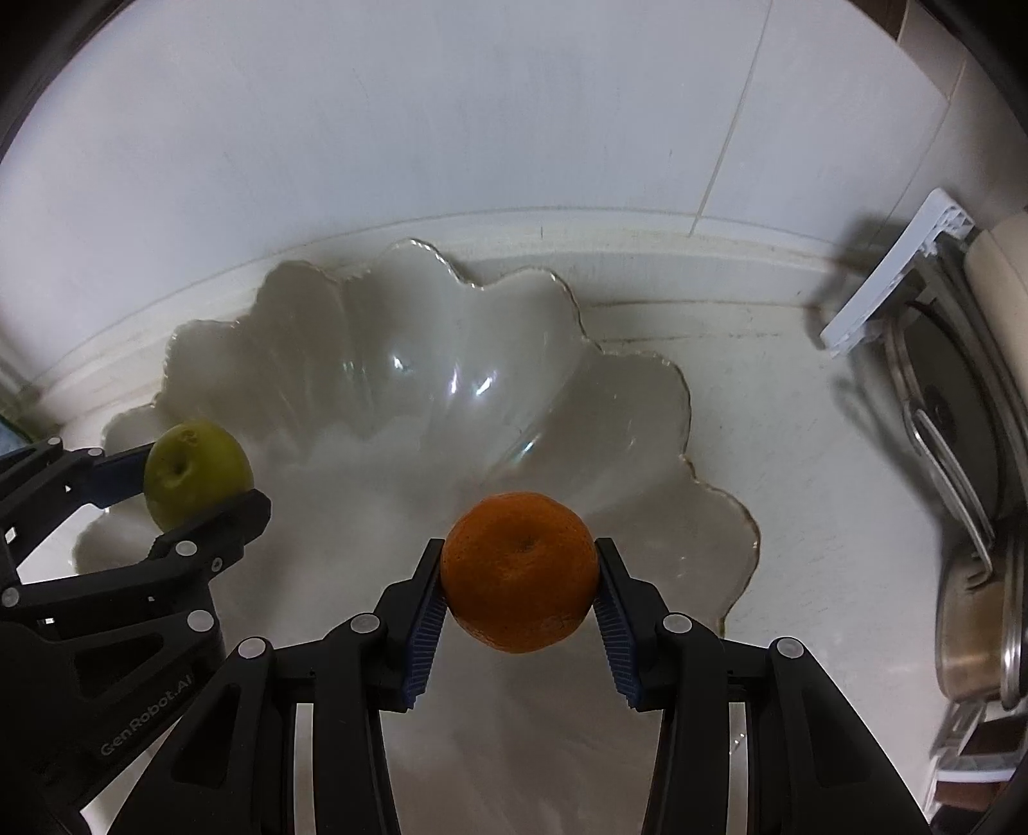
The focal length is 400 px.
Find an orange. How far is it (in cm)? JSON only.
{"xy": [519, 575], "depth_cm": 9.0}
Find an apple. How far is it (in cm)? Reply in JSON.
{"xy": [198, 465], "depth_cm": 10.3}
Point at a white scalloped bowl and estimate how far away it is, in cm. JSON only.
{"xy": [383, 398], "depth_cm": 18.2}
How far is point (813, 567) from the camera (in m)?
0.174
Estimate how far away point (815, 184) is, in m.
0.159
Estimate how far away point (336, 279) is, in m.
0.159
